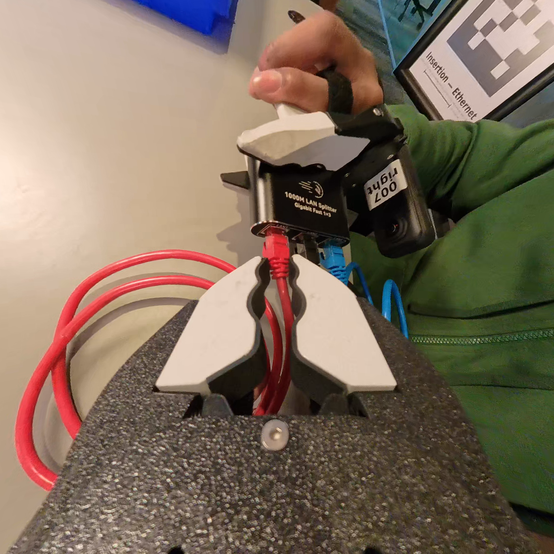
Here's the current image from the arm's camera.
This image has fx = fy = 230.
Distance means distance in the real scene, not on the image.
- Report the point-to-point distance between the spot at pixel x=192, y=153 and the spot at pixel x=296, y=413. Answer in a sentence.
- I get 243 millimeters.
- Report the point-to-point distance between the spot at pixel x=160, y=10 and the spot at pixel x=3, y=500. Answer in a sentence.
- I get 430 millimeters.
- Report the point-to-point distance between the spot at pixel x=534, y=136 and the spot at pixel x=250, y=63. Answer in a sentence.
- I get 375 millimeters.
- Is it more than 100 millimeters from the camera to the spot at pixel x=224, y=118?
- yes
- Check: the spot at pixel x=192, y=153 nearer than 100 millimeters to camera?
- no
